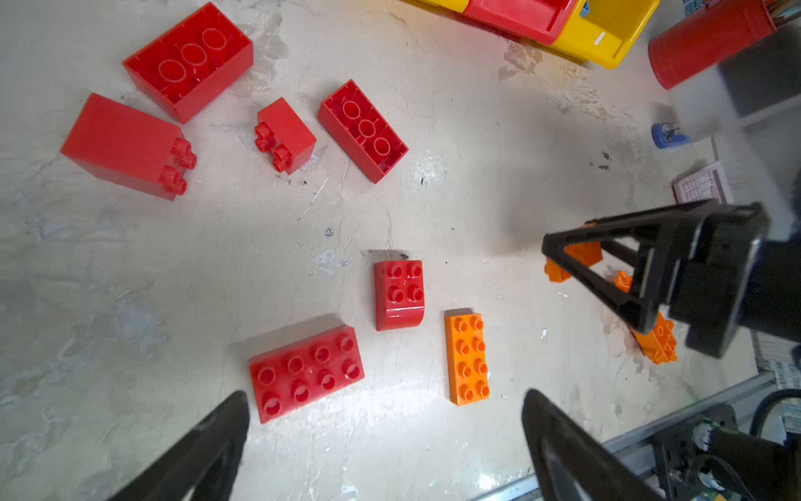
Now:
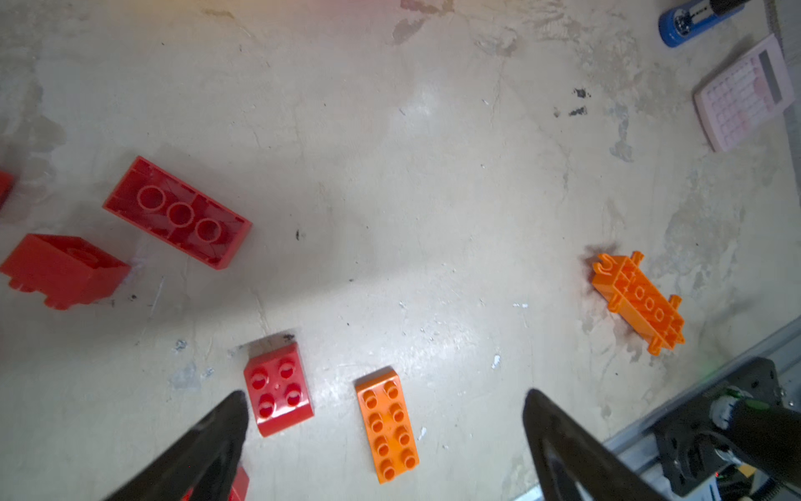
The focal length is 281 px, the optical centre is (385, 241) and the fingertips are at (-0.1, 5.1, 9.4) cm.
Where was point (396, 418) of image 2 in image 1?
[479, 348]
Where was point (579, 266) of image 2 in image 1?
[603, 279]
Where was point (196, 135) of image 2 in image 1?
[371, 86]
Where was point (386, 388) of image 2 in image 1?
[472, 320]
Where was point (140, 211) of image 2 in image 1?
[343, 115]
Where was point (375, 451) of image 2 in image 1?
[458, 373]
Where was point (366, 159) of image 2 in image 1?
[472, 146]
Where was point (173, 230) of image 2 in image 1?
[360, 136]
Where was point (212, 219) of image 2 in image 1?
[386, 140]
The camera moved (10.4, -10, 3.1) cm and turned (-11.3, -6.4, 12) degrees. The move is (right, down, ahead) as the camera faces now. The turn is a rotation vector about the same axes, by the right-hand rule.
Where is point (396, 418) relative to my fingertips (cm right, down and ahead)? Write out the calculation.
Same point in image 1: (479, 348)
Lens distortion: small
Corrected for the turn = (479, 348) rotated by (11.3, 6.4, -12) degrees = (525, 267)
Shift in y = 267 - 418 = -151 px
Pixels from centre = 267 - 241 = 26 px
Depth = (focal length * move down - pixels from centre * move ahead) / shift = (281 * (-10) - 26 * 3.1) / (-151) = (-2810 - 80.6) / (-151) = -2890.6 / (-151) = 19.1 cm
Right of the camera: about 0.8 cm
Down from the camera: about 11.3 cm
From the fingertips = (right, down, depth) - fingertips = (0.8, 11.3, 19.1) - (-0.1, 5.1, 9.4) = (0.9, 6.2, 9.7) cm
Between the fingers? no
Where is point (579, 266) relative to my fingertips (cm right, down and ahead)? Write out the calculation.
Same point in image 1: (603, 279)
Lens distortion: small
Corrected for the turn = (603, 279) rotated by (11.3, 6.4, -12) degrees = (658, 170)
Shift in y = 170 - 266 = -96 px
Pixels from centre = 170 - 241 = -71 px
Depth = (focal length * move down - pixels from centre * move ahead) / shift = (281 * (-10) - (-71) * 3.1) / (-96) = (-2810 - (-220.1)) / (-96) = -2589.9 / (-96) = 27.0 cm
Right of the camera: about 18.8 cm
Down from the camera: about 2.3 cm
From the fingertips = (right, down, depth) - fingertips = (18.8, 2.3, 27.0) - (-0.1, 5.1, 9.4) = (18.9, -2.8, 17.6) cm
Between the fingers? no
